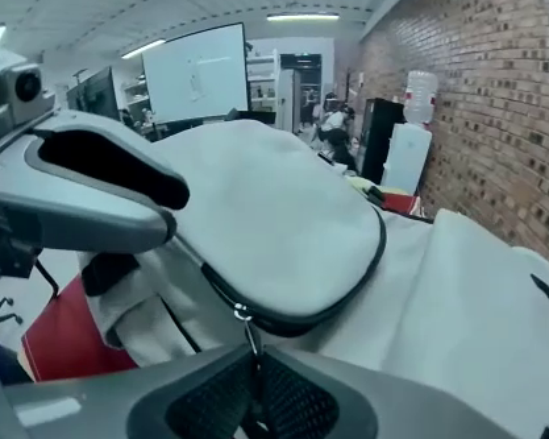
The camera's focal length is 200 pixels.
Estimate the distance from the camera to the point seen at <295, 323>. Give it in inches. -> 5.5 inches
Please tell me the depth of point <331, 141> as seen from the camera. Give it in inches. -> 71.4 inches
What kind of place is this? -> It is an indoor room that looks like a lab or workshop, with a brick wall, ceiling lights and a large white screen or board.
Give an estimate of the distance between point <381, 124> and the point seen at <295, 323>. Give it in inches. -> 94.2 inches
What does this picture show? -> A gripper is at the metal pull of a dark zipper on a pale fabric item, with another robot arm at the left and a room with a brick wall behind.
